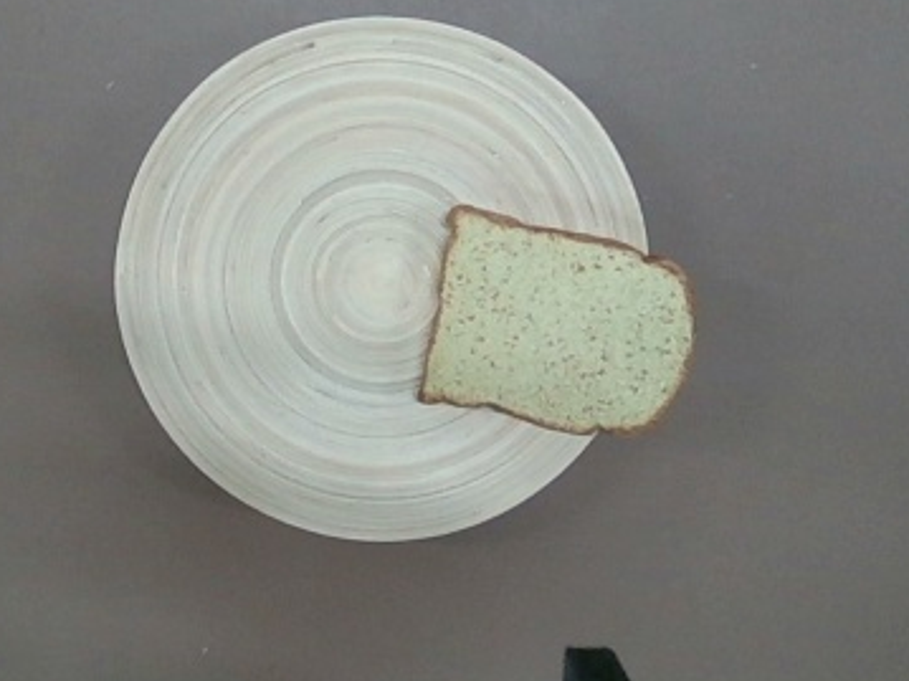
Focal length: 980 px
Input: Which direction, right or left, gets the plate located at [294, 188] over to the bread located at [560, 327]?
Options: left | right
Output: right
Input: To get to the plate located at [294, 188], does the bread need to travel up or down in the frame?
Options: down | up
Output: up
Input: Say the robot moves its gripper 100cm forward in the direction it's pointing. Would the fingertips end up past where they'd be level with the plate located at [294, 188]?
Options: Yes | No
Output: Yes
